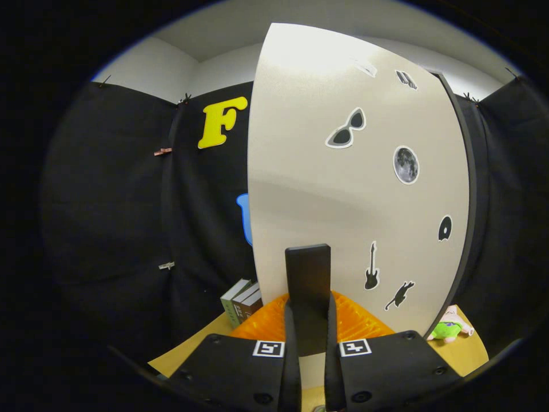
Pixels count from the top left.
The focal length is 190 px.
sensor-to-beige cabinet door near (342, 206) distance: 5.2 inches.
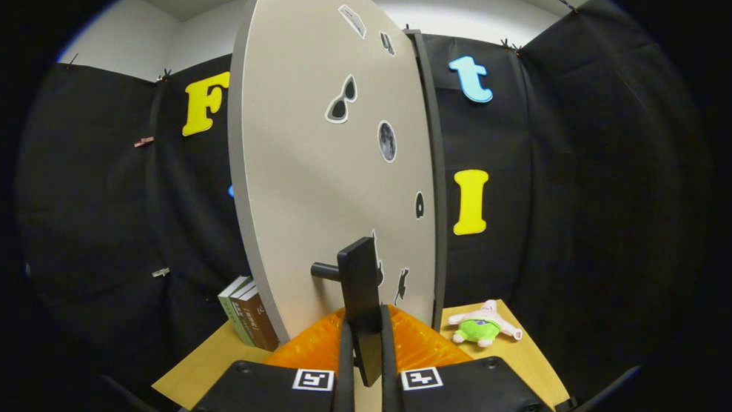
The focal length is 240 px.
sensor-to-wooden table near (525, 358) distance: 17.5 inches.
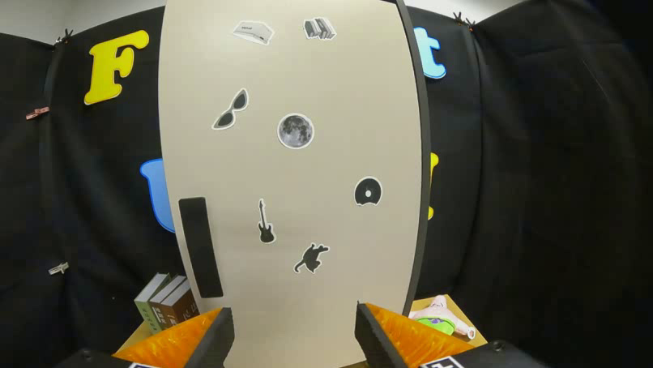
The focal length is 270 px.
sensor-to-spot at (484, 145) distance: 42.2 inches.
